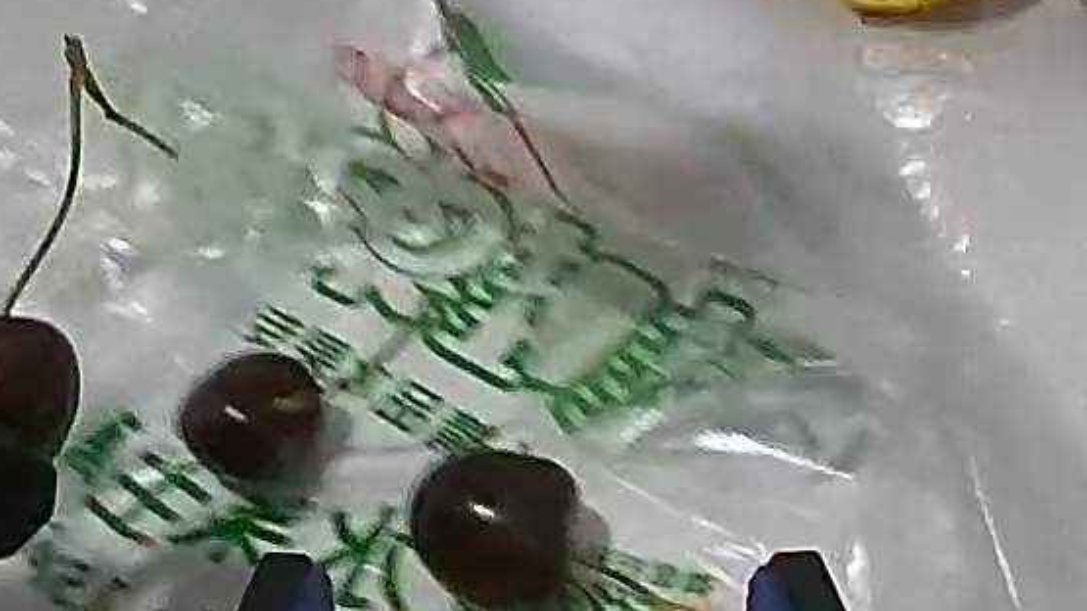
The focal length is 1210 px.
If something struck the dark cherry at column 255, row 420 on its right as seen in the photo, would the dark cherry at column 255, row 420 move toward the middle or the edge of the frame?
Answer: The edge.
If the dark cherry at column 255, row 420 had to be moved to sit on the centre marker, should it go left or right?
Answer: Right.
